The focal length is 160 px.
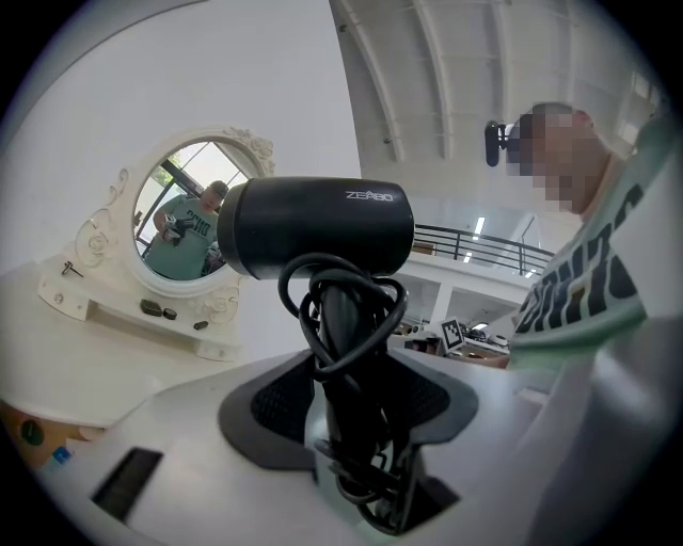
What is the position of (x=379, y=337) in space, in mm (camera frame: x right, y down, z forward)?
(18, 32, 75)

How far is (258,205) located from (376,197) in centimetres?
7.2

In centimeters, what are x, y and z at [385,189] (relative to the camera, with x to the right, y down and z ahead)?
(2.8, -5.5, 9.6)

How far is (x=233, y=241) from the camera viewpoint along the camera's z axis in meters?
0.089

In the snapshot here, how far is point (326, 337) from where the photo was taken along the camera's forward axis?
8.4cm

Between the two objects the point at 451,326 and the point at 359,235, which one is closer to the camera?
the point at 359,235

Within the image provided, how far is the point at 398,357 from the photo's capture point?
0.072 metres

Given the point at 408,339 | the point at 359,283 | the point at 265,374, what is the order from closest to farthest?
the point at 265,374 → the point at 359,283 → the point at 408,339

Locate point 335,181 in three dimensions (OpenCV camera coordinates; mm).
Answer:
(-5, -58, 94)

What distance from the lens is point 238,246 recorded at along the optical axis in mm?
90

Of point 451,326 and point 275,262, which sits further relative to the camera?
point 451,326

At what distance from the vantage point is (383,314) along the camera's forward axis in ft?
0.298

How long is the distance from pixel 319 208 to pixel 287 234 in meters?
0.024

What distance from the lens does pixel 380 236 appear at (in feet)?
0.309

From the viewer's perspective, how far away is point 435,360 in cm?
6.4

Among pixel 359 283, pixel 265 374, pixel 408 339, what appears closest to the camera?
pixel 265 374

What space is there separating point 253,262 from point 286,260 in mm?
23

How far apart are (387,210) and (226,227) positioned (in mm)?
102

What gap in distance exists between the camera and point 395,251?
0.097 metres

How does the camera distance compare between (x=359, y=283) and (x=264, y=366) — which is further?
(x=359, y=283)

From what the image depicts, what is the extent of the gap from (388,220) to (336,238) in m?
0.034

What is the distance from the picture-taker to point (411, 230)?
3.71 inches

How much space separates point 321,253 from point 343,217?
25 mm
